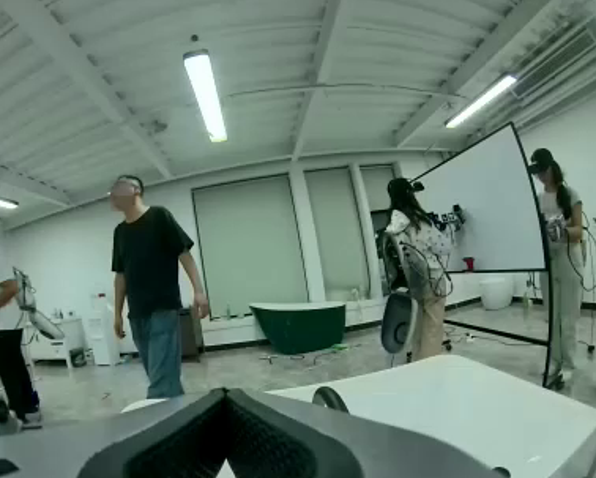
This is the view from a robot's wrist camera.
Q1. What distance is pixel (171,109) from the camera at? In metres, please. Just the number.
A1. 4.17

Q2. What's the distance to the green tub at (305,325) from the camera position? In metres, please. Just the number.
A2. 5.00

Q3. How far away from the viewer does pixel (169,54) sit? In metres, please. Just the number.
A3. 3.03

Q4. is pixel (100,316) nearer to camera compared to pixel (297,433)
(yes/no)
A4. no

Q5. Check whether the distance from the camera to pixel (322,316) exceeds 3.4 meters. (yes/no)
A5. yes

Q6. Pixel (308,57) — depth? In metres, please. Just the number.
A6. 4.06

